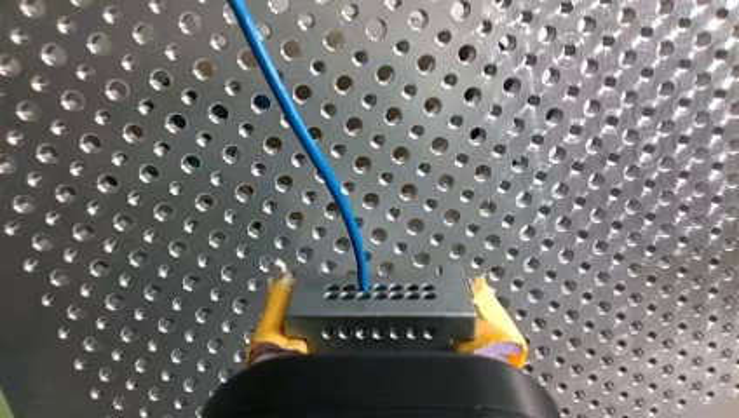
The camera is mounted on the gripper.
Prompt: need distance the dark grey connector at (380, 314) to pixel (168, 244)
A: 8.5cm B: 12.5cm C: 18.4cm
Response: C

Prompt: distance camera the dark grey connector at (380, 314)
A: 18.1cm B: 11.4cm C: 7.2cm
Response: B

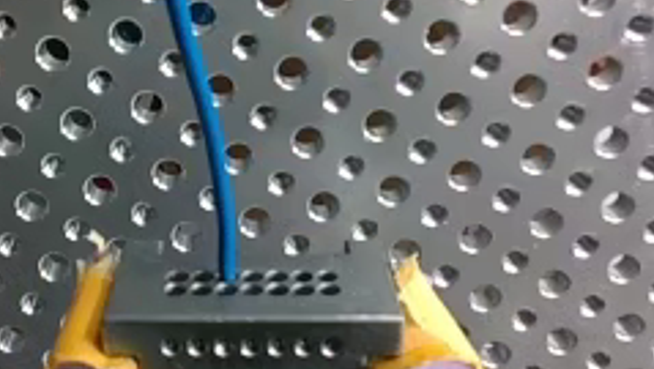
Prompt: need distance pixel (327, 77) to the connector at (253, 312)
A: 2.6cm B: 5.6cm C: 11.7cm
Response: C

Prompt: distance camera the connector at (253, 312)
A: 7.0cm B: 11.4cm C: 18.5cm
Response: B

